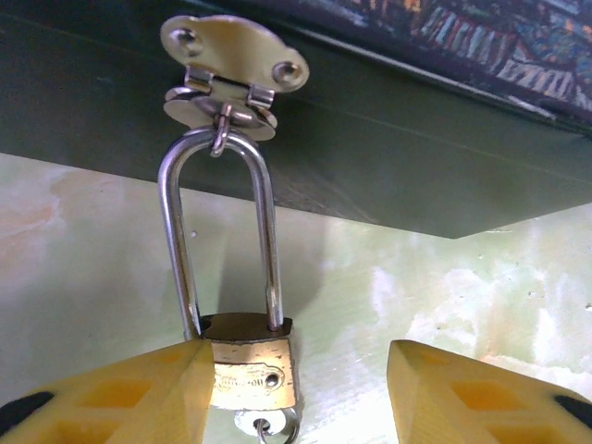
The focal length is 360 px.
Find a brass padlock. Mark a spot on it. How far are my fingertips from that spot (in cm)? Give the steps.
Where the fingertips would meet: at (300, 335), depth ≈ 9.5 cm
Brass padlock: at (255, 370), depth ≈ 9.7 cm
Ahead = object depth - fingertip depth = 9.7 - 9.5 = 0.2 cm
Right of the fingertips ≈ -1.2 cm
Down from the fingertips ≈ 1.0 cm
Straight-line distance = √(ahead² + right² + down²) = √(0.2² + (-1.2)² + 1.0²) = 1.6 cm
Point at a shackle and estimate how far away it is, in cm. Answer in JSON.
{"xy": [204, 138], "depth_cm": 7.1}
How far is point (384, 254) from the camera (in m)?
0.15
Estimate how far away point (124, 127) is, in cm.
8.5
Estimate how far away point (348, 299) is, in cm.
13.7
